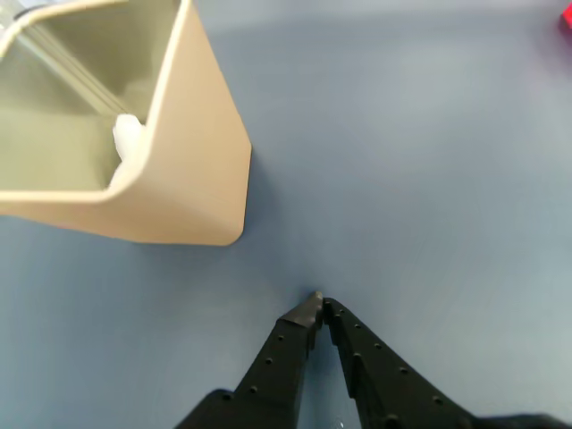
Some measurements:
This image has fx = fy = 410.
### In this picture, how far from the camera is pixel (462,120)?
It's roughly 6.3 in from the lens.

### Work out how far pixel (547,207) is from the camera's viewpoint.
Close to 5.5 in.

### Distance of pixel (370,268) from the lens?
Close to 6.0 in.

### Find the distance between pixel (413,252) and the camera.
About 5.9 in.

